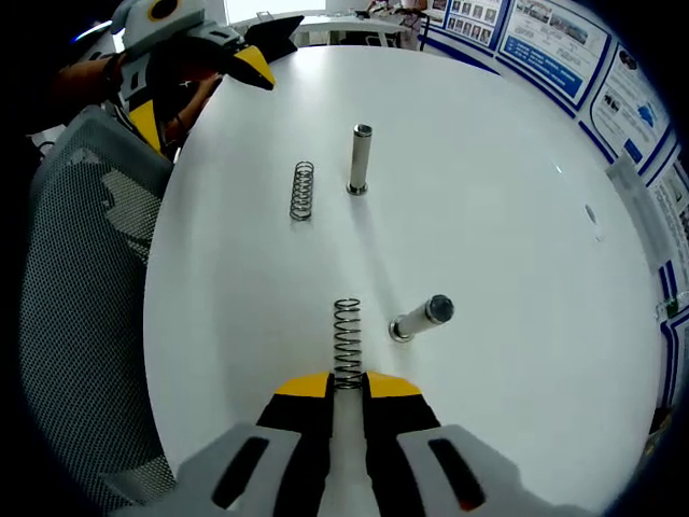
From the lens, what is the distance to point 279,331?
5.06 inches

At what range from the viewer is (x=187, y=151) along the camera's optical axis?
0.659 feet

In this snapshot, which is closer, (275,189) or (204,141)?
(275,189)

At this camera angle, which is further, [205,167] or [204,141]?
[204,141]

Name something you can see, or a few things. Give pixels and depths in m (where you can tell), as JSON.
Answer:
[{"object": "spring", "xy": [347, 335], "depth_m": 0.129}, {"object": "mesh chair", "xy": [80, 247]}]

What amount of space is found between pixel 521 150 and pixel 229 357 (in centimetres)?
42.5

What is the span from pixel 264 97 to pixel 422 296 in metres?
0.34

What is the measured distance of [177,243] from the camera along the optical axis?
0.15m

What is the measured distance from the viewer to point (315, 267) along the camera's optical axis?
146 millimetres

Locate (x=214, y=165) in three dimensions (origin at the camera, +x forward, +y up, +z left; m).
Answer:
(0.186, 0.102, 0.136)

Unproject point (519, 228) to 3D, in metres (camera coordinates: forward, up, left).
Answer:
(0.170, 0.035, -0.163)

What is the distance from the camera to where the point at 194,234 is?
0.15 metres

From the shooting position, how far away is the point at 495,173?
20.0cm

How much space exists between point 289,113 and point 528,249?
30.0cm

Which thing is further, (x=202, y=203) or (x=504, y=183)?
(x=504, y=183)

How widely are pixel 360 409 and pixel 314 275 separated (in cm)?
8.8

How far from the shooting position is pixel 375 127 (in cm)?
21.5

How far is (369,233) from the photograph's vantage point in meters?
0.16
